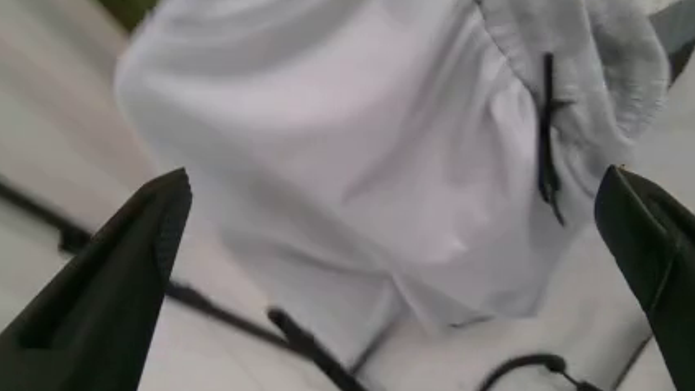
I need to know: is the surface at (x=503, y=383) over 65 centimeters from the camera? yep
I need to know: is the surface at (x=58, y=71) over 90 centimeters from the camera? yep
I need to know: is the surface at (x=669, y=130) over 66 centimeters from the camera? yep
